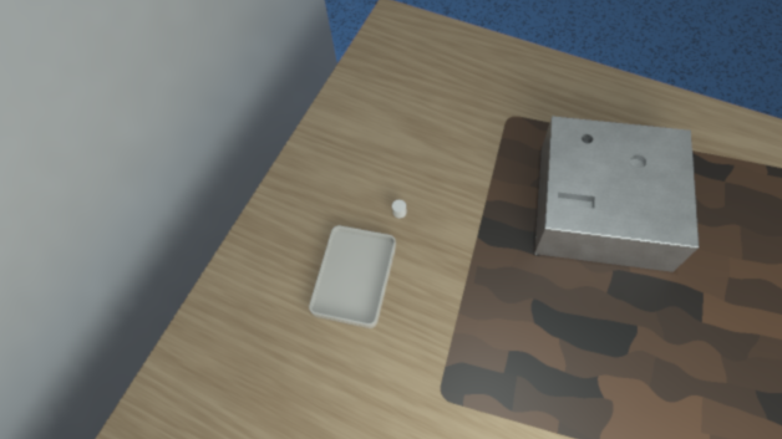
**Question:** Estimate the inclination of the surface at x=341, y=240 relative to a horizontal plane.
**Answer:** 1°

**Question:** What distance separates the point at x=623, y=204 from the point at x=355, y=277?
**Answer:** 0.30 meters

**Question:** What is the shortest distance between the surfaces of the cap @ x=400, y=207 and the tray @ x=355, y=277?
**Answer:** 0.03 meters

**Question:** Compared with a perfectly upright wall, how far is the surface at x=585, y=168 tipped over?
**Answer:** 90°

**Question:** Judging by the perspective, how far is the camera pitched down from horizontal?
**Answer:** 64°

